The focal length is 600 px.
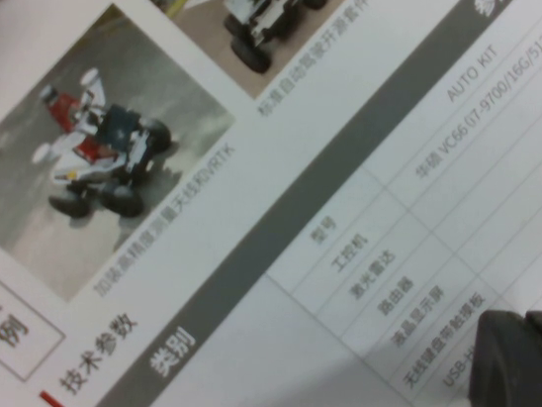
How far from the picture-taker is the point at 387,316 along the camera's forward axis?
108mm

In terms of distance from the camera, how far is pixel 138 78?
0.337ft

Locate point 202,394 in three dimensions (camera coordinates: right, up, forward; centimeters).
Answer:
(-1.2, -3.3, 10.3)

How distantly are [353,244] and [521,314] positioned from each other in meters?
0.034

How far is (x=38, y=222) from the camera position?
0.101 meters

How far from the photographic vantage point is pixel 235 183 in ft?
0.344

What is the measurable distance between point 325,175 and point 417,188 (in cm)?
1.7

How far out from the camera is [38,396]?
3.93 inches

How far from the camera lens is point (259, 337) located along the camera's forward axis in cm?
10.5

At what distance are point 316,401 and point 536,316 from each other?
4.2 centimetres

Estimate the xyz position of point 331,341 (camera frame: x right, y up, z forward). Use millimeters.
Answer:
(11, -25, 106)

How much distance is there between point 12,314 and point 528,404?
0.260 feet

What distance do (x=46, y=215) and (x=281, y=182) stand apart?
4.0 centimetres

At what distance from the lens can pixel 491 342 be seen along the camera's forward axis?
9.8 centimetres

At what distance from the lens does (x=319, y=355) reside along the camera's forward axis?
10.6 cm

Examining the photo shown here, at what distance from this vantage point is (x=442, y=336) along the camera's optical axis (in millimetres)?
109

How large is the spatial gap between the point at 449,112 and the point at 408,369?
0.156 feet

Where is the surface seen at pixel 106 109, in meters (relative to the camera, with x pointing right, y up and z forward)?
(-0.028, 0.016, 0.102)
